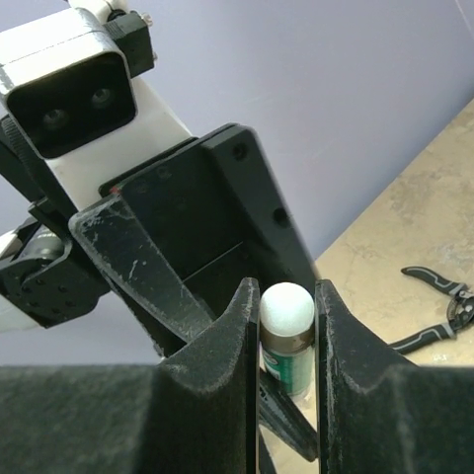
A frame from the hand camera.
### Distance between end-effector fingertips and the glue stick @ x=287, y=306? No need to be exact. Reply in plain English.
19 millimetres from the fingertips.

